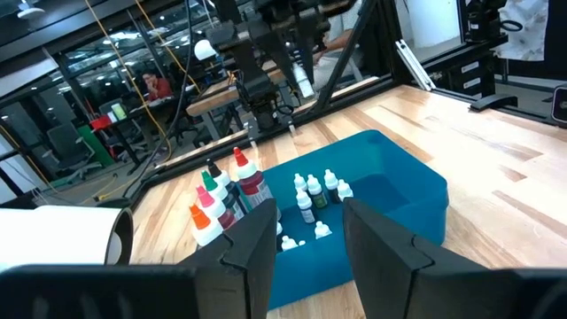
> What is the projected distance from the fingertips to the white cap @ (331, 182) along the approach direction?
0.264 m
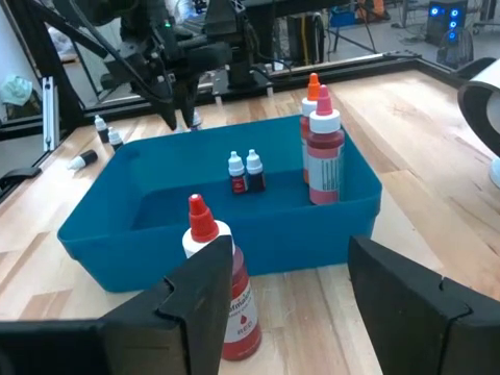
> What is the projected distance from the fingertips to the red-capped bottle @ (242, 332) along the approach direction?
0.071 m
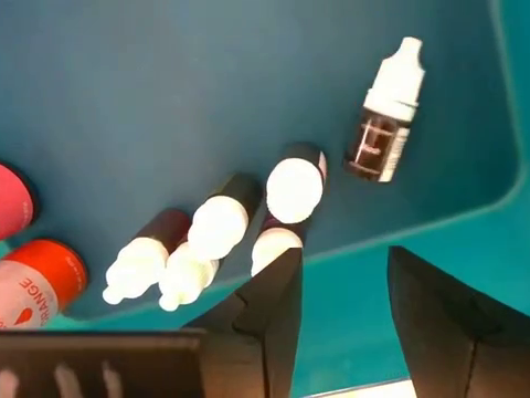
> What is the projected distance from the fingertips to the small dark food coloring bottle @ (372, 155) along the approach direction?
0.026 m
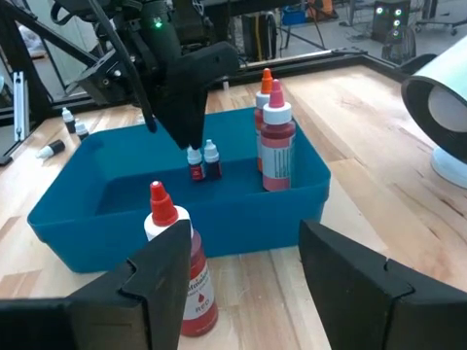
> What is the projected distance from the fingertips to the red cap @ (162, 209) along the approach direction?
0.058 m
